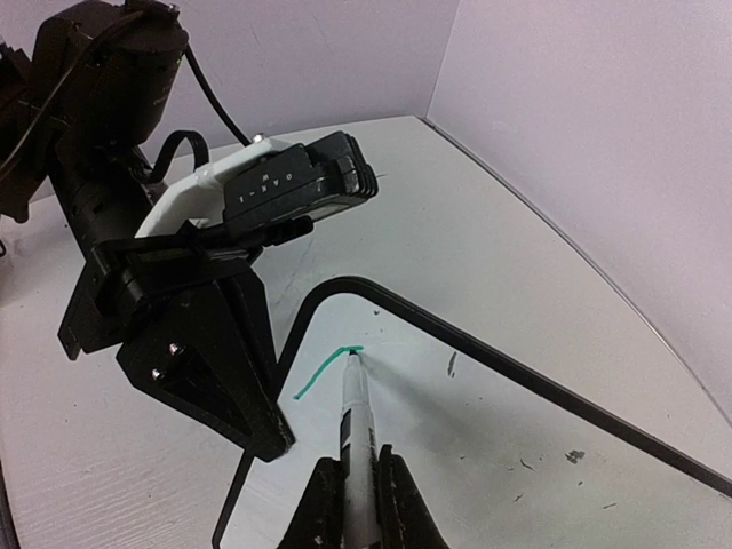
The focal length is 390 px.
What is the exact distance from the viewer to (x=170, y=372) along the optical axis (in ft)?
0.489

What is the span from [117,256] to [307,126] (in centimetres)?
55.1

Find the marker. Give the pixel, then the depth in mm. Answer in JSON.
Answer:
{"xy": [356, 419], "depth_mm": 100}

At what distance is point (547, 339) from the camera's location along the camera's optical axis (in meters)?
0.390

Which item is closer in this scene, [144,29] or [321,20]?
[144,29]

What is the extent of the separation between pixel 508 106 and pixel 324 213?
0.577m

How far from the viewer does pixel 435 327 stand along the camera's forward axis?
117 millimetres

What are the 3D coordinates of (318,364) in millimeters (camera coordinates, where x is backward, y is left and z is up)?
(-136, 14, -31)

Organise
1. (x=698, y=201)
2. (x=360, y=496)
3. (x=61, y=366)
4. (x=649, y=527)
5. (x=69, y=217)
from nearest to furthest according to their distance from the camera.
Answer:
(x=360, y=496)
(x=649, y=527)
(x=69, y=217)
(x=61, y=366)
(x=698, y=201)

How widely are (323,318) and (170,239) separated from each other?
0.215 feet

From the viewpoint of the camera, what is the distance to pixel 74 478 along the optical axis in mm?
219

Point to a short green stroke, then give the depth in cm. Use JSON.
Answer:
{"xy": [321, 368], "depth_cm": 13.6}

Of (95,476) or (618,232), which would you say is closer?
(95,476)

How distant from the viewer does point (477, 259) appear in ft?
1.497

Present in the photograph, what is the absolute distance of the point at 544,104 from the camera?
51.7 centimetres

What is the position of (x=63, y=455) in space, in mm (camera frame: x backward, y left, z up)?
(-227, 230, -141)

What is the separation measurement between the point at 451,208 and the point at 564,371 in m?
0.258

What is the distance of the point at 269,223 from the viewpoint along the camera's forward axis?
0.393 ft

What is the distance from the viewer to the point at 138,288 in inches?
4.50
